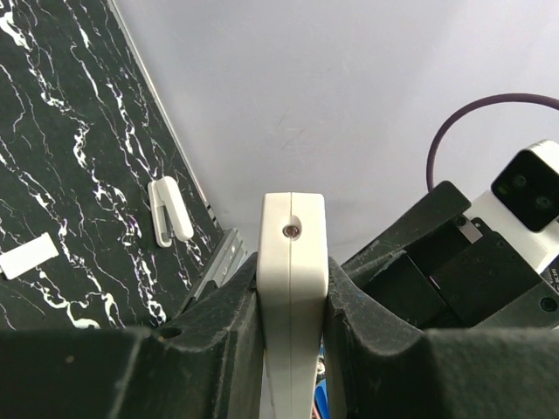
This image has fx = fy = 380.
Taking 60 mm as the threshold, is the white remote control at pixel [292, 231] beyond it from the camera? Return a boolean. True
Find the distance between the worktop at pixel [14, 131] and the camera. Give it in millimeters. Roughly 404 mm
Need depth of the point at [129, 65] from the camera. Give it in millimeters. Roughly 645 mm
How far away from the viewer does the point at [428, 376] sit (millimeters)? Roughly 35 mm
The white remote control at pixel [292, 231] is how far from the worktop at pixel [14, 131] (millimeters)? Roughly 413 mm
